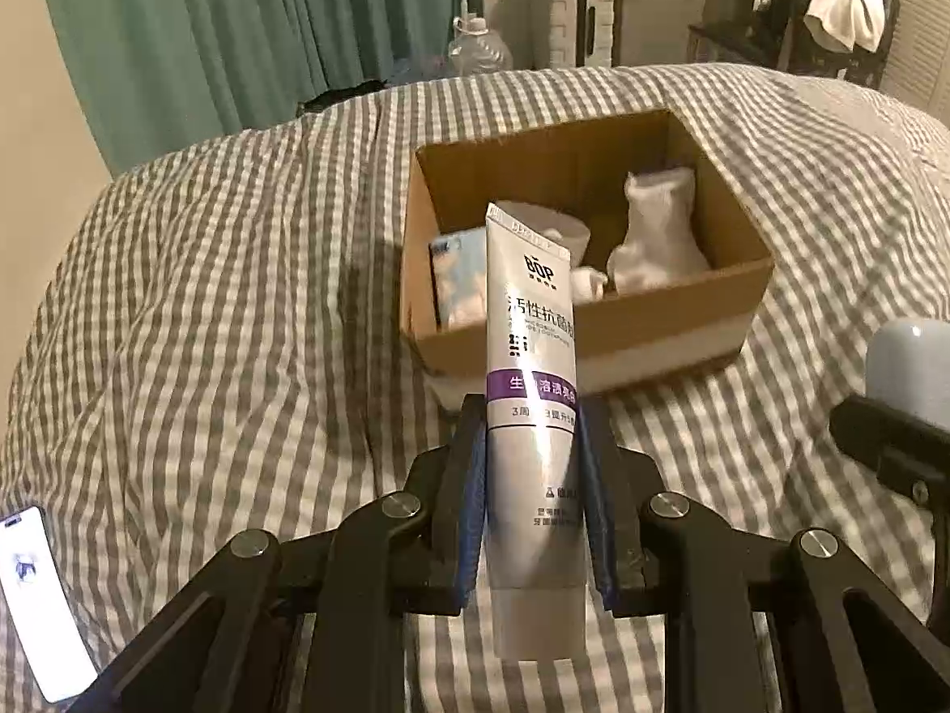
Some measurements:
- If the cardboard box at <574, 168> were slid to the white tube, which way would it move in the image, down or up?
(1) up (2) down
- 2
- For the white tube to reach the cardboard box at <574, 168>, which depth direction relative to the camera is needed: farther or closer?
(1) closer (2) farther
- 2
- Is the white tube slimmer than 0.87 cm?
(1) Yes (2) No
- 2
